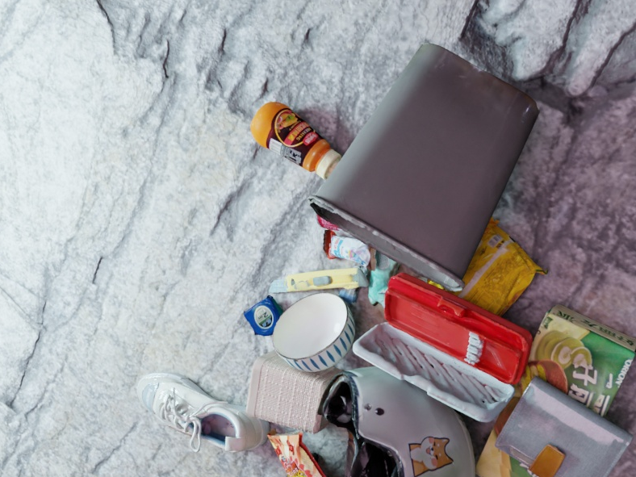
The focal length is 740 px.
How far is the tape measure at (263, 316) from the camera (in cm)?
110.0
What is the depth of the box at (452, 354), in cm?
89.1
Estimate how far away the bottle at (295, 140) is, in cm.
102.4
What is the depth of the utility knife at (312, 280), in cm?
105.8
